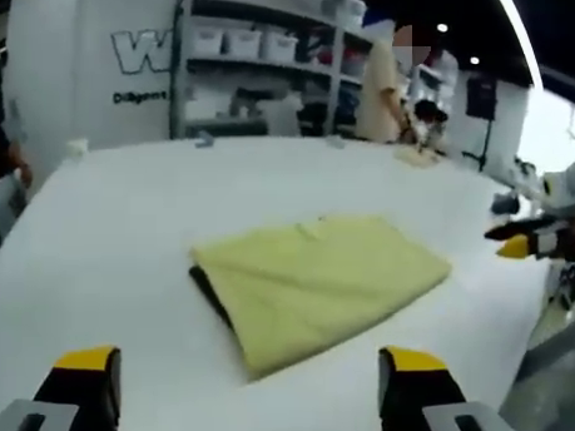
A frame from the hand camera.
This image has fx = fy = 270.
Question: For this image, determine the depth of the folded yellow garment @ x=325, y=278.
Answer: Maybe 33.6 centimeters.

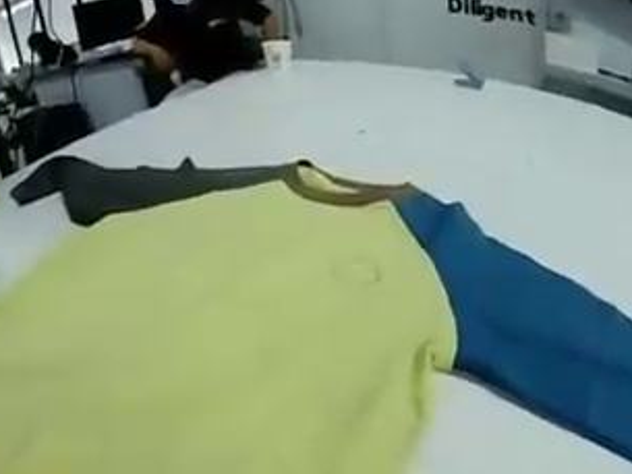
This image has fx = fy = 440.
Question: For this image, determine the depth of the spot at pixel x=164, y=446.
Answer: Maybe 19.3 centimeters.

